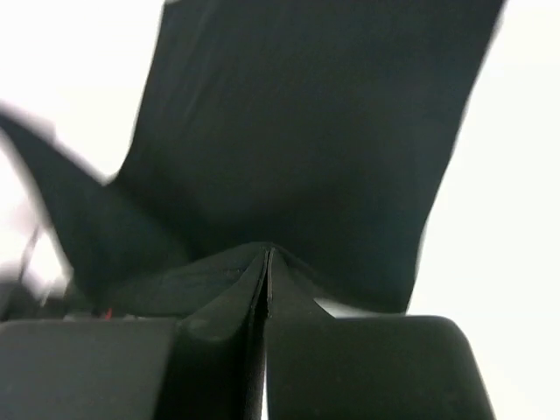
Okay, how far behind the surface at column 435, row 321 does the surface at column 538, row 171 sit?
about 18.4 centimetres
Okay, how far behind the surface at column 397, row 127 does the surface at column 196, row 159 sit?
about 7.3 centimetres
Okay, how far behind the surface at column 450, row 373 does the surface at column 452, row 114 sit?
about 21.7 centimetres
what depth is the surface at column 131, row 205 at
about 35.6 centimetres
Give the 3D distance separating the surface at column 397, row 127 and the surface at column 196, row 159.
about 18.4 centimetres
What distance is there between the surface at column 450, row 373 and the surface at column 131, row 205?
about 36.9 centimetres
